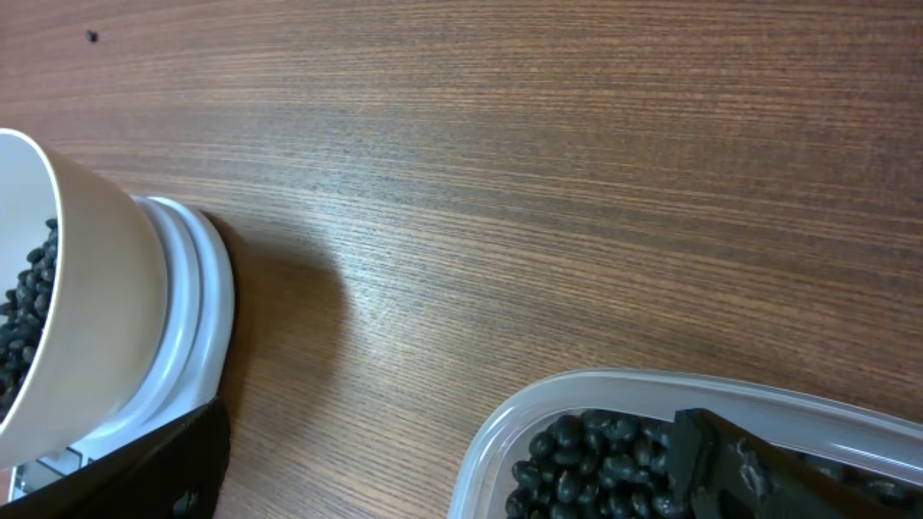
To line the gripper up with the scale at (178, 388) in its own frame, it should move 15.2 cm to the left and 9.7 cm down.
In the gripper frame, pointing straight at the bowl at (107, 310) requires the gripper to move down.
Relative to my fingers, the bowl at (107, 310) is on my left.
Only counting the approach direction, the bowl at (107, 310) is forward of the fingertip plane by 10.0 cm.
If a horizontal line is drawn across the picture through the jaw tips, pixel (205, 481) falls below it.
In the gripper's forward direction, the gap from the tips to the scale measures 12.7 cm.
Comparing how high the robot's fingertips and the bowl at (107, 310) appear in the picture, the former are lower.
